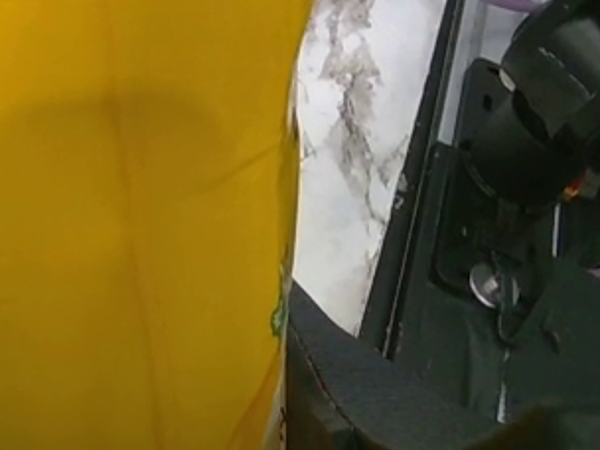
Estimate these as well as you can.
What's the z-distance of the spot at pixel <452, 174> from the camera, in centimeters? 50.8 cm
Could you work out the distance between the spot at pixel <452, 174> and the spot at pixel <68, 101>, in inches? 18.3 in
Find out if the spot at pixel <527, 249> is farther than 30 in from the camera no
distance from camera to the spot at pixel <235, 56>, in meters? 0.063 m
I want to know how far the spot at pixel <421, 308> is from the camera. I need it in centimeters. 45.1 cm
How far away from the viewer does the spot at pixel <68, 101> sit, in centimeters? 5.8 cm
